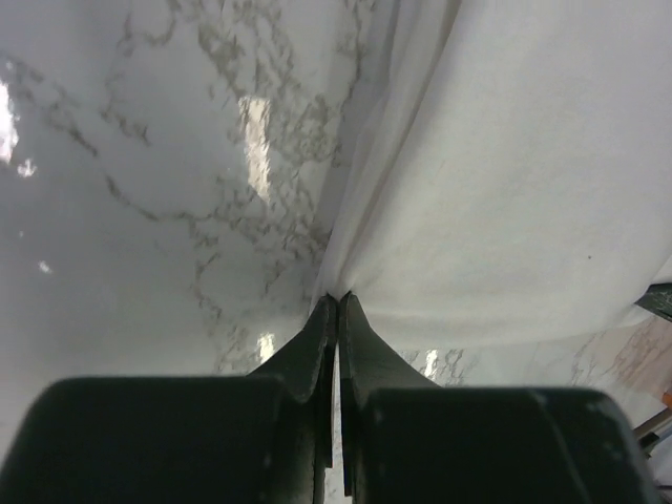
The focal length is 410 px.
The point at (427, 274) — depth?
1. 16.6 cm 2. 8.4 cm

1. 16.6 cm

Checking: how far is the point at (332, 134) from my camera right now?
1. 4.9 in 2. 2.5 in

1. 4.9 in

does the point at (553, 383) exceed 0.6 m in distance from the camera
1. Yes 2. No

2. No

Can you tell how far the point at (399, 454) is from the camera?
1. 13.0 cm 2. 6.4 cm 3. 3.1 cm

3. 3.1 cm

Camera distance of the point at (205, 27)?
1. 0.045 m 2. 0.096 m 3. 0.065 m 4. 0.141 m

2. 0.096 m

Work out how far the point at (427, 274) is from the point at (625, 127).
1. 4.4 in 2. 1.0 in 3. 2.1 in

1. 4.4 in

